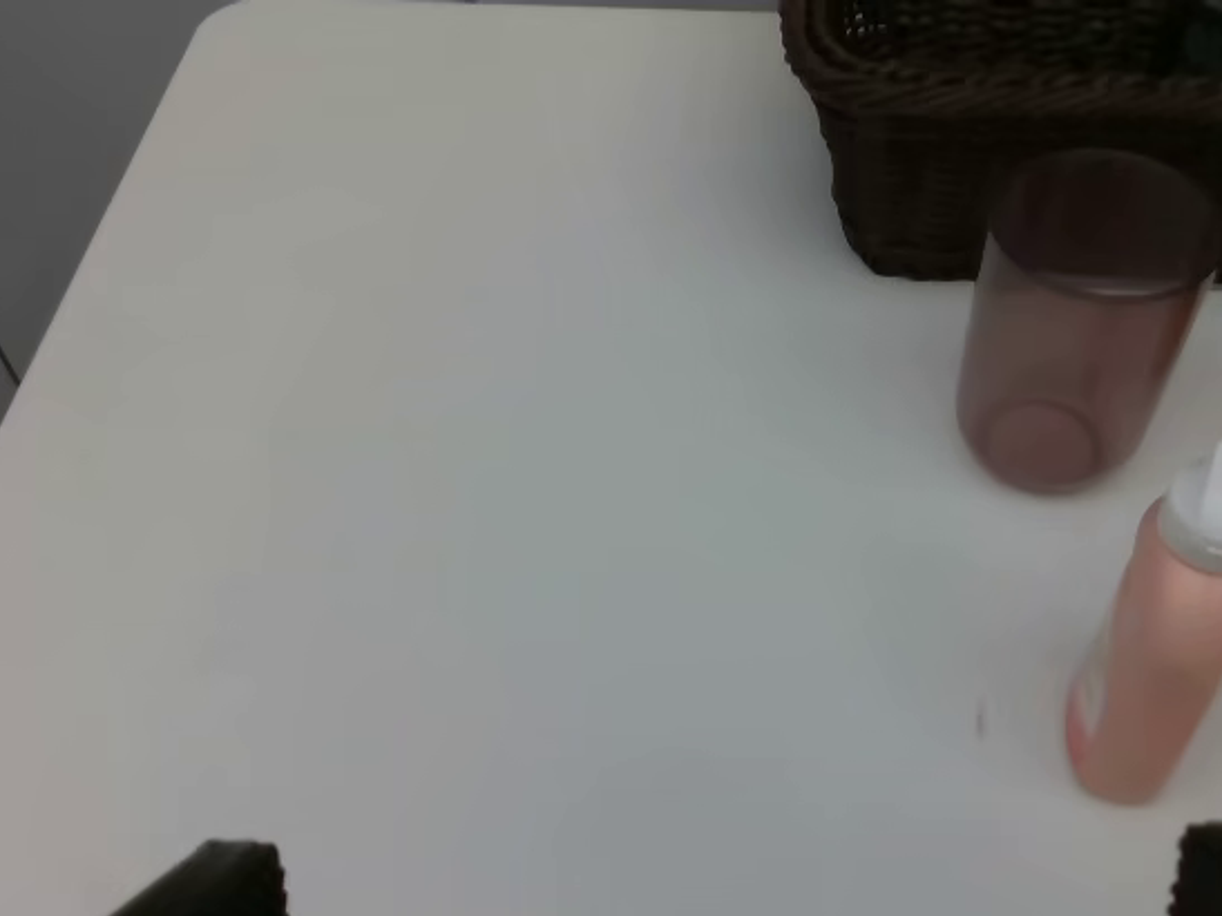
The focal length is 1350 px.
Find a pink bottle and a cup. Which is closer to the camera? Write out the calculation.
Pink bottle: pixel (1194, 590), depth ≈ 33.0 cm
Cup: pixel (1104, 240), depth ≈ 40.0 cm
Compare the depths: 33.0 < 40.0
Closer to the camera: pink bottle
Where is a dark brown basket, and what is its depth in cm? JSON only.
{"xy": [939, 94], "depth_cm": 45.1}
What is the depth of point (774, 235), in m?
0.546
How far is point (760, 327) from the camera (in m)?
0.517
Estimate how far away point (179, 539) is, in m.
0.465
